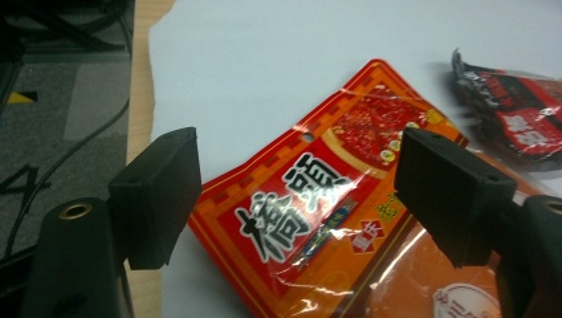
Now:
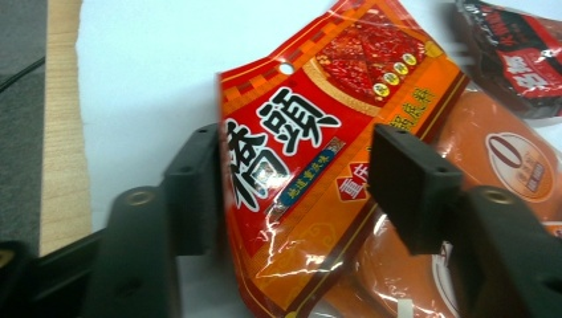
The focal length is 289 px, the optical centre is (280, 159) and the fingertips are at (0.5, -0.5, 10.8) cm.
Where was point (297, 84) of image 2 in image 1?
[317, 149]
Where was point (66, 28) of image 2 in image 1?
[143, 120]
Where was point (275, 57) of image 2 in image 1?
[298, 128]
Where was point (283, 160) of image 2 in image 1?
[305, 217]
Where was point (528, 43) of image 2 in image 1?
[526, 103]
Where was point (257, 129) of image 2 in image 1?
[283, 192]
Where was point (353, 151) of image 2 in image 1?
[364, 210]
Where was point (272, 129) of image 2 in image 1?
[296, 190]
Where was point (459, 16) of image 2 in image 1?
[459, 83]
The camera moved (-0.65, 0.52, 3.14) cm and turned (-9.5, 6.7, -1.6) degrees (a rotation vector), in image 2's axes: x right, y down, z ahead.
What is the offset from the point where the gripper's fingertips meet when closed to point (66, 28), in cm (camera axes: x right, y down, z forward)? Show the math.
In image 1: (143, 120)
Lens distortion: small
Without the rotation = (143, 120) rotated by (9.5, -6.7, 1.6) degrees = (94, 60)
Shift in y = 60 - 28 = 32 px
Pixels from centre = 60 - 159 = -99 px
Depth = (focal length * move down - pixels from centre * move ahead) / shift = (289 * 0.52 - (-99) * 3.14) / 32 = (150.28 - (-310.86)) / 32 = 461.14 / 32 = 14.4 cm
Right of the camera ~ -10.8 cm
Down from the camera ~ -6.6 cm
From the fingertips = (right, down, depth) - fingertips = (-10.8, -6.6, 14.4) - (0.5, -0.5, 10.8) = (-11.3, -6.1, 3.6) cm
If I closed now, would that point be between the fingertips? no
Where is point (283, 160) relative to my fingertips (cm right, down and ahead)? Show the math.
In image 1: (305, 217)
Lens distortion: small
Without the rotation = (305, 217) rotated by (9.5, -6.7, 1.6) degrees = (270, 168)
Shift in x = 270 - 283 = -13 px
Pixels from centre = 270 - 280 = -10 px
Depth = (focal length * move right - pixels from centre * move ahead) / shift = (289 * (-0.65) - (-10) * 3.14) / (-13) = (-187.85 - (-31.4)) / (-13) = -156.45 / (-13) = 12.0 cm
Right of the camera = (x - centre x) * depth / focal length = (283 - 280) * 12.0 / 289 = 0.1 cm
Down from the camera = (y - centre y) * depth / focal length = (160 - 159) * 12.0 / 289 = 0.0 cm
From the fingertips = (right, down, depth) - fingertips = (0.1, 0.0, 12.0) - (0.5, -0.5, 10.8) = (-0.4, 0.5, 1.2) cm
If I closed now, would that point be between the fingertips? maybe
